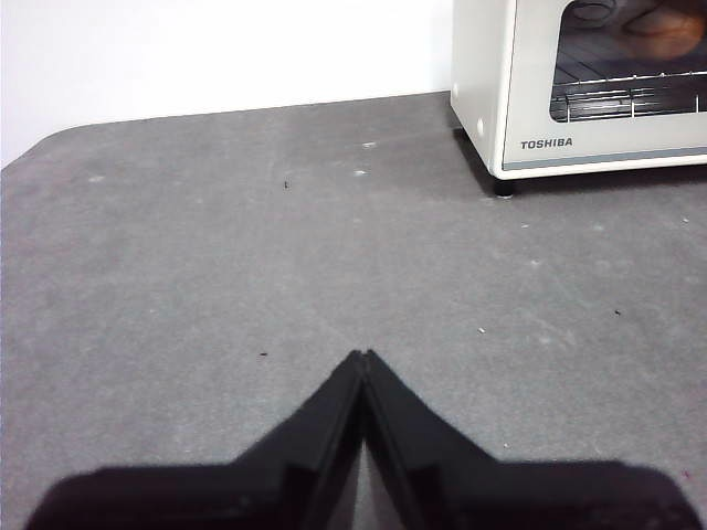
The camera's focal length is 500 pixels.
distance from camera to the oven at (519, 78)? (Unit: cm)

37.2 cm.

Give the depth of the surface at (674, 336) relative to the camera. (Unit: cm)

28.8 cm.

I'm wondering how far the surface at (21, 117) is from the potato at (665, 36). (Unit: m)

0.783 m.

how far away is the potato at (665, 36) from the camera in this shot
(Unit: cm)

36.0 cm.

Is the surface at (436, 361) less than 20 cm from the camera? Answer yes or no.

No.

